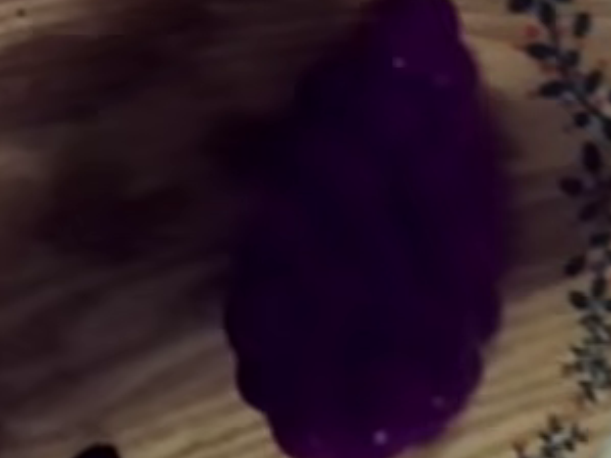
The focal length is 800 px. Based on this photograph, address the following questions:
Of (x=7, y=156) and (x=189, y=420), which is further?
(x=189, y=420)

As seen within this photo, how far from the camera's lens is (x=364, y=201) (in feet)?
0.537

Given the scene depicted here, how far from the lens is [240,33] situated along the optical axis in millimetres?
189

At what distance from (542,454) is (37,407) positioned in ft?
0.476

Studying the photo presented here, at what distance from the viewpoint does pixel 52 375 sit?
0.203 metres

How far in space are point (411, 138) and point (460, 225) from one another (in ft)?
0.072

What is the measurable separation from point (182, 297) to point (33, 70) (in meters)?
0.069

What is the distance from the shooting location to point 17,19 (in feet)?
0.594

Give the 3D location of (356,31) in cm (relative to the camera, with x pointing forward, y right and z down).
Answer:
(19.1, 1.2, -4.8)

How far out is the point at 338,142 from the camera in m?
0.165

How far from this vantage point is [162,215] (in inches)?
7.80

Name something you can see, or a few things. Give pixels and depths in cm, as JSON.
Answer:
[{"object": "grapes", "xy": [370, 272], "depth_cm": 16.5}]

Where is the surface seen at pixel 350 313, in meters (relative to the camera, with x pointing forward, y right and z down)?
(0.166, 0.009, 0.018)

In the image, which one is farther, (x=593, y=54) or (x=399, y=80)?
(x=593, y=54)

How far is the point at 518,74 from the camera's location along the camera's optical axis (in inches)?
7.67

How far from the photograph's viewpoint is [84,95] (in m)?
0.188

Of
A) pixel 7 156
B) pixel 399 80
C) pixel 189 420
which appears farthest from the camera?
pixel 189 420

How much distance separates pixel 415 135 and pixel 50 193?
9.2 centimetres
